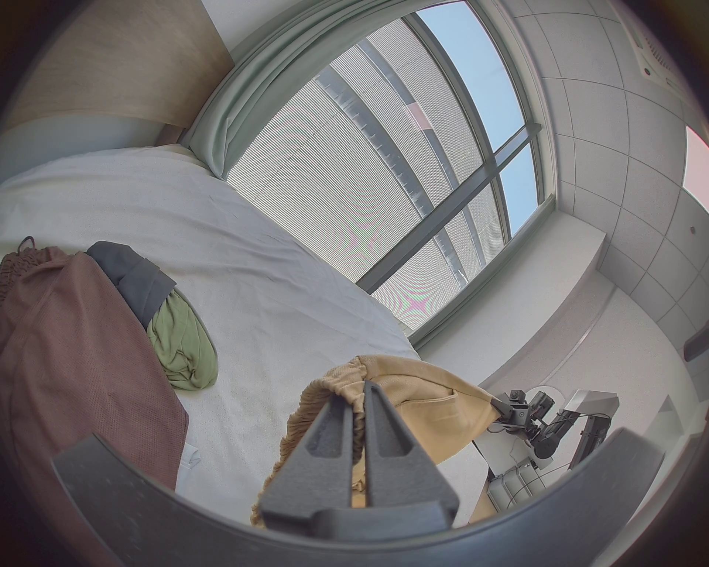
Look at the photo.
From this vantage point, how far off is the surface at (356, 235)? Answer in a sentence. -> I'd say 55.5 inches.
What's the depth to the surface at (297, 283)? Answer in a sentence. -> The depth is 27.4 inches.
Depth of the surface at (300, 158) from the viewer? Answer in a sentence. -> It's 37.6 inches away.
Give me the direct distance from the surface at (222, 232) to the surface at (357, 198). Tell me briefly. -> Around 37.3 inches.
